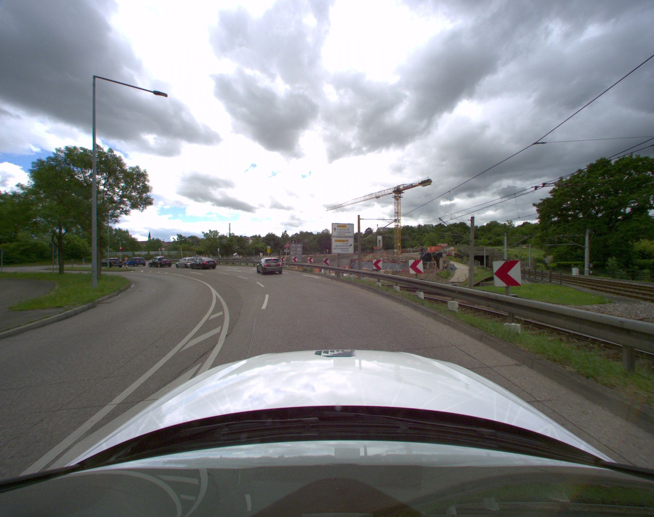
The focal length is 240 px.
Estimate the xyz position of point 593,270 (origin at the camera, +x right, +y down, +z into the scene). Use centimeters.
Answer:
(4162, 215, 3887)

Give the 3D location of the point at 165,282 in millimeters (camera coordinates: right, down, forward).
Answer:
(-12289, 1841, 18140)

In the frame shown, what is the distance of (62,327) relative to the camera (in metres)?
6.21

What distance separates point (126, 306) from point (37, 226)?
20938 mm

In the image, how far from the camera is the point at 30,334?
5.57 meters

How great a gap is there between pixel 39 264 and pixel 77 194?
5676 centimetres

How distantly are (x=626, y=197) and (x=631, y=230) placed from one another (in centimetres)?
496

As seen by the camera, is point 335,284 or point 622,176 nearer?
point 335,284

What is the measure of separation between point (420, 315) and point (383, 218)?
560 inches

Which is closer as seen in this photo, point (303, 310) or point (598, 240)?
point (303, 310)

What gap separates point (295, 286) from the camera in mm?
13119

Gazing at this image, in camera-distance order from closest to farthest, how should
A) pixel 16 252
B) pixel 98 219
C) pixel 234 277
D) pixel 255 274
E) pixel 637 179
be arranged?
pixel 98 219 < pixel 234 277 < pixel 255 274 < pixel 637 179 < pixel 16 252

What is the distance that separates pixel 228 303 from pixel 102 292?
6.78 metres

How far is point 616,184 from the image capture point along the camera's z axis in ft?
144

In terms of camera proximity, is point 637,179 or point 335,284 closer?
point 335,284

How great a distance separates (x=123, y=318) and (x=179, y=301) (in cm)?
249

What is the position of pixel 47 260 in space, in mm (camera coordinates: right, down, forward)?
(-60769, 790, 52324)

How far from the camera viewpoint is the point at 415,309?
6.75m

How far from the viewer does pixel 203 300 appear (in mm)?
9617

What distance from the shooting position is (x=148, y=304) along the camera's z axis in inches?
364

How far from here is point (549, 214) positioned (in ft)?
153

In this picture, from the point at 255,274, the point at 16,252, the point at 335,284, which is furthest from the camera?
the point at 16,252

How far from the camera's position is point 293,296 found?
9749 millimetres
